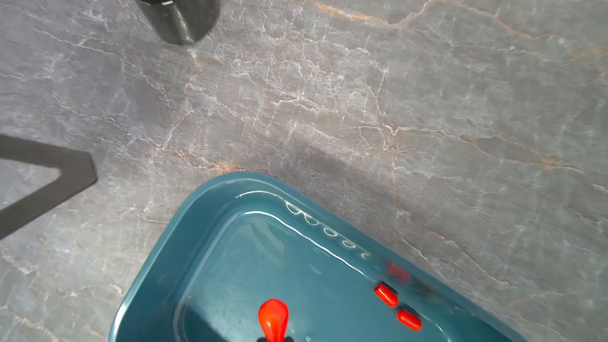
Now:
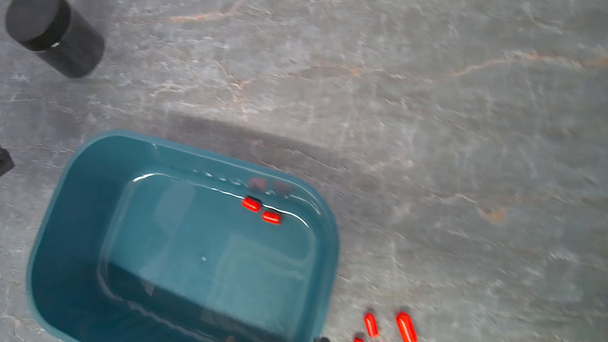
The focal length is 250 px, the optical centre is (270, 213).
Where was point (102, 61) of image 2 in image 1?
[213, 33]
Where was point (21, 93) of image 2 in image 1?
[94, 39]
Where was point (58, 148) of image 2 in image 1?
[137, 134]
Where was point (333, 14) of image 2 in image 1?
[536, 75]
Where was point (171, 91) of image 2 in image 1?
[301, 106]
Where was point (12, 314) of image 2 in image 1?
[49, 328]
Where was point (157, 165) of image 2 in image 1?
[271, 205]
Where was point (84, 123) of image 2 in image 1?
[177, 110]
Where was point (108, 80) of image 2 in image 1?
[218, 62]
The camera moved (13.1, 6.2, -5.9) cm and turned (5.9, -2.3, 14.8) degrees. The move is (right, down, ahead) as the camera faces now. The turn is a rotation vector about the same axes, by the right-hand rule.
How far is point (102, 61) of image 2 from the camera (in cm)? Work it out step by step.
Same point in image 1: (213, 33)
Lens distortion: small, but non-square pixels can throw off triangulation
Depth ≈ 31.2 cm
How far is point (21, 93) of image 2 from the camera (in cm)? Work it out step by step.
Same point in image 1: (94, 39)
Lens distortion: small, but non-square pixels can throw off triangulation
Depth ≈ 32.7 cm
